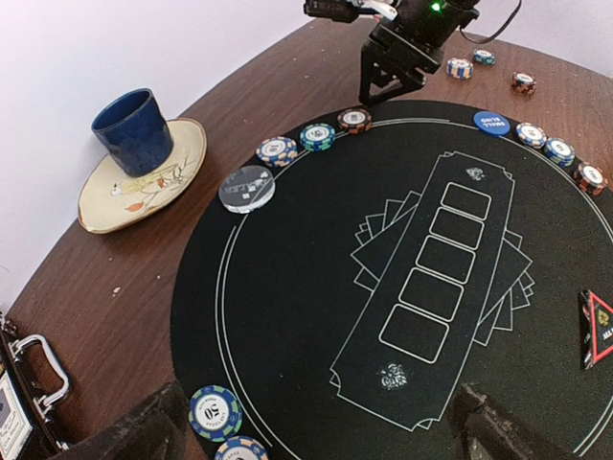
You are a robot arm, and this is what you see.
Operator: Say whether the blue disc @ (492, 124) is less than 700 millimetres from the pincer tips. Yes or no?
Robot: yes
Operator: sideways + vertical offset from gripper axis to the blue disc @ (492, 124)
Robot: 214 millimetres to the right; 77 millimetres up
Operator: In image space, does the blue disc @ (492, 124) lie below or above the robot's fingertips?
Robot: above
